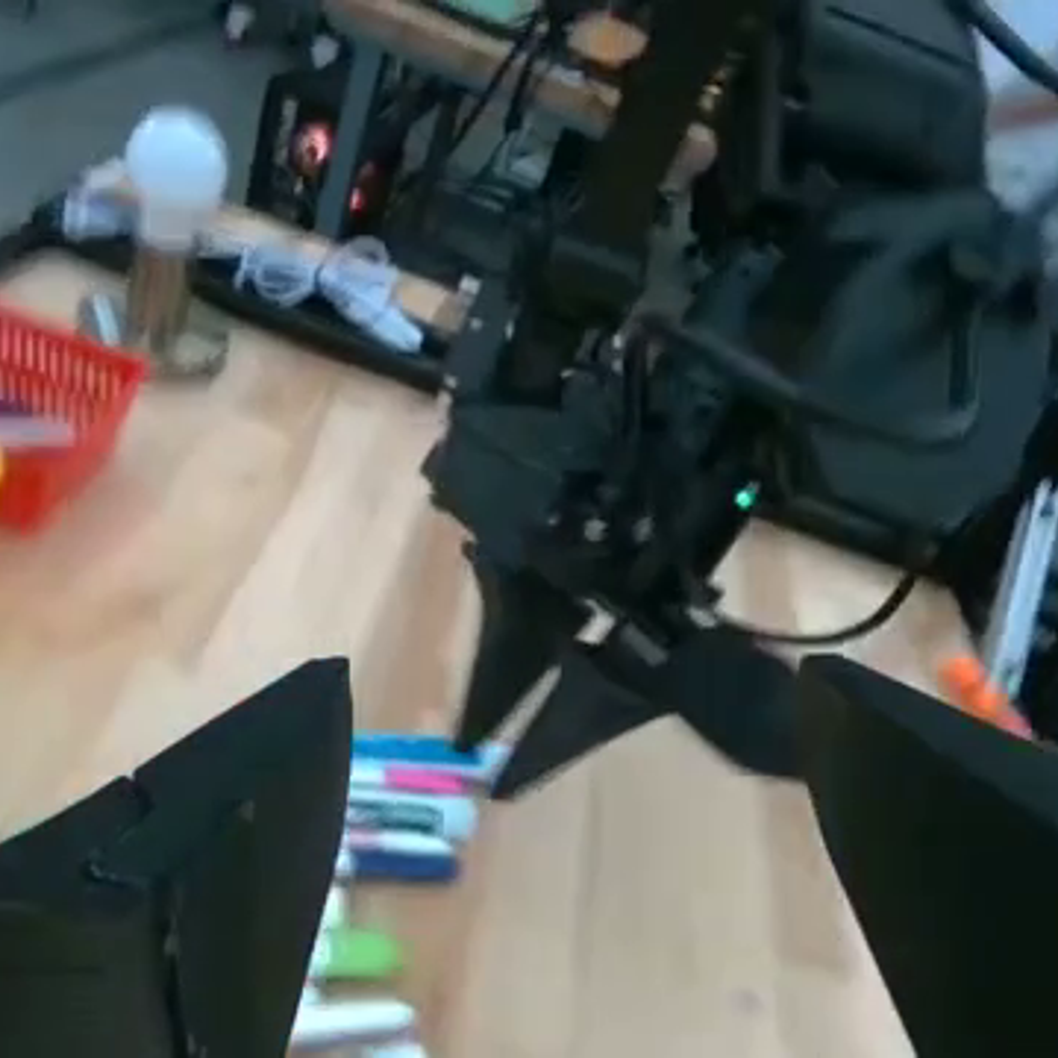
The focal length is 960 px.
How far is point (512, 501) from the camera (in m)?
0.27
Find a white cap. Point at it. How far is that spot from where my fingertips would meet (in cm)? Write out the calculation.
Where the fingertips would meet: at (585, 704), depth ~ 11.0 cm
White cap: at (174, 148), depth ~ 54.5 cm
Ahead = object depth - fingertip depth = 54.5 - 11.0 = 43.5 cm
Right of the fingertips ~ -19.5 cm
Down from the fingertips ~ -24.3 cm
Total distance = sqrt(ahead**2 + right**2 + down**2) = sqrt(43.5**2 + (-19.5)**2 + (-24.3)**2) = 53.5 cm
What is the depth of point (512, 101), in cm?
171.6
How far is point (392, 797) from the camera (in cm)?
40.5
